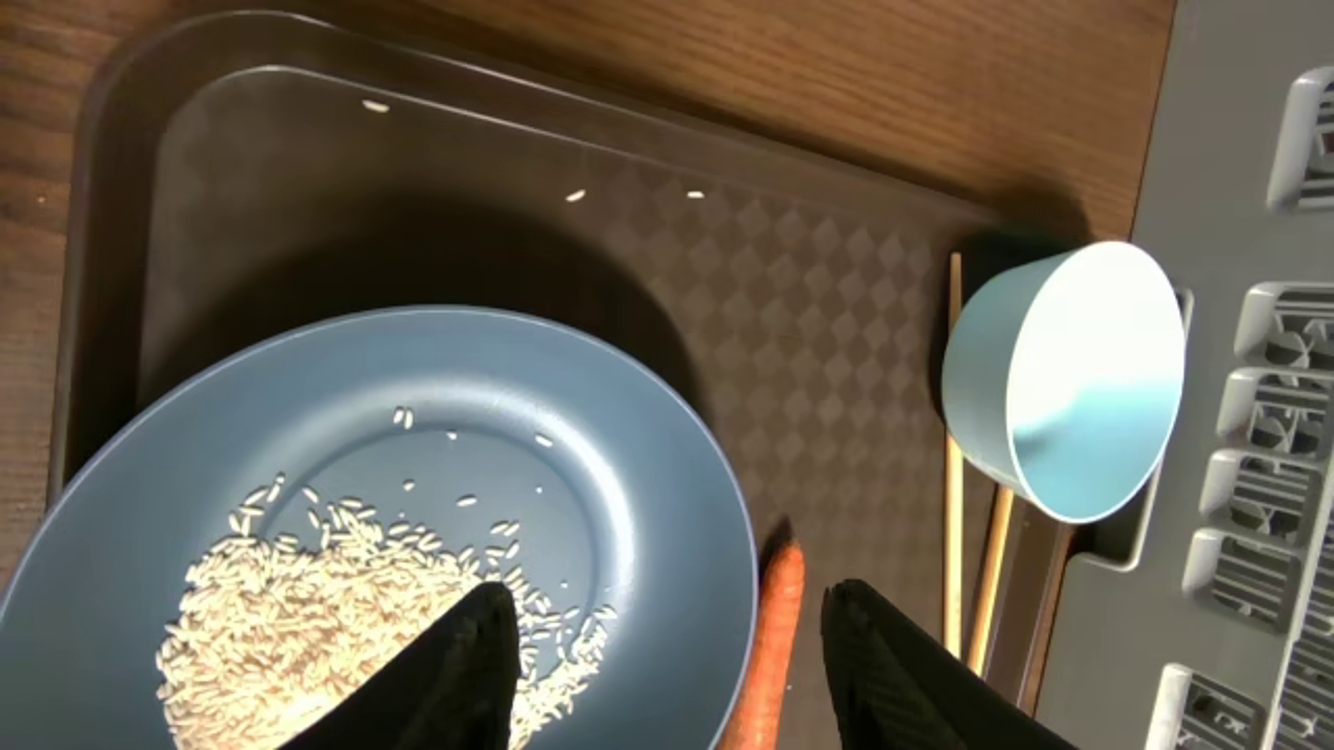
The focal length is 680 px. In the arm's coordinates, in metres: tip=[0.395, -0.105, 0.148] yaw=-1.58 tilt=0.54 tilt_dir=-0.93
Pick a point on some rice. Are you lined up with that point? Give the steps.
Rice: pixel (299, 615)
Going straight down, the gripper lands at: (480, 418)
Offset right in the image ≈ -0.058 m
Offset up in the image ≈ -0.059 m
Image right, in the arm's axes = (cos(yaw), sin(yaw)) = (cos(-1.58), sin(-1.58)) = (-0.009, -1.000)
Image up, in the arm's axes = (-sin(yaw), cos(yaw)) = (1.000, -0.009)
Move = offset right · image right + offset up · image up = -0.058 · (-0.009, -1.000) + (-0.059) · (1.000, -0.009) = (-0.058, 0.059) m
New position = tip + move = (0.395, -0.105) + (-0.058, 0.059) = (0.337, -0.046) m
Length of the move = √((-0.058)² + 0.059²) = 0.083 m
Lined up (within 0.02 m)? 0.083 ≥ 0.02, so no
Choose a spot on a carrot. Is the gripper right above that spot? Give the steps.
Carrot: pixel (772, 644)
Going straight down, the gripper lands at: (480, 418)
Offset right in the image ≈ 0.111 m
Offset up in the image ≈ -0.101 m
Image right, in the arm's axes = (cos(yaw), sin(yaw)) = (cos(-1.58), sin(-1.58)) = (-0.009, -1.000)
Image up, in the arm's axes = (-sin(yaw), cos(yaw)) = (1.000, -0.009)
Move = offset right · image right + offset up · image up = 0.111 · (-0.009, -1.000) + (-0.101) · (1.000, -0.009) = (-0.102, -0.110) m
New position = tip + move = (0.395, -0.105) + (-0.102, -0.110) = (0.293, -0.215) m
Length of the move = √((-0.102)² + (-0.110)²) = 0.150 m
Lined up (within 0.02 m)? 0.150 ≥ 0.02, so no
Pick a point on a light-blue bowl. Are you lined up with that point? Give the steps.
Light-blue bowl: pixel (1068, 340)
Going straight down, the gripper lands at: (480, 418)
Offset right in the image ≈ 0.277 m
Offset up in the image ≈ 0.020 m
Image right, in the arm's axes = (cos(yaw), sin(yaw)) = (cos(-1.58), sin(-1.58)) = (-0.009, -1.000)
Image up, in the arm's axes = (-sin(yaw), cos(yaw)) = (1.000, -0.009)
Move = offset right · image right + offset up · image up = 0.277 · (-0.009, -1.000) + 0.020 · (1.000, -0.009) = (0.018, -0.277) m
New position = tip + move = (0.395, -0.105) + (0.018, -0.277) = (0.413, -0.382) m
Length of the move = √(0.018² + (-0.277)²) = 0.278 m
Lined up (within 0.02 m)? 0.278 ≥ 0.02, so no
